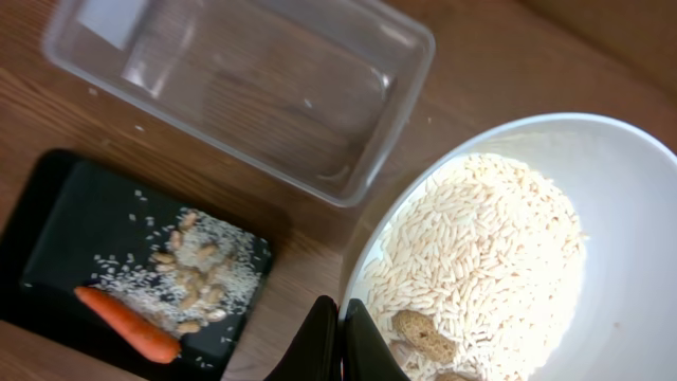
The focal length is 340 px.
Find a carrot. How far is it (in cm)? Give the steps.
Position in the image: (146, 338)
Endpoints: (74, 290), (174, 357)
Span in the image = √((174 - 74)² + (357 - 290)²) = 120 px
Actual span ≈ 13.8 cm
Depth = focal length · actual span / span in the image = 340 · 13.8 / 120 = 39.1 cm
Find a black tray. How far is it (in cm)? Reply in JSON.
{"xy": [69, 223], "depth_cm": 39.2}
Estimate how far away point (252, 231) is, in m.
0.41
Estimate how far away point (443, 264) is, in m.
0.13
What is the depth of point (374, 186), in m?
0.41
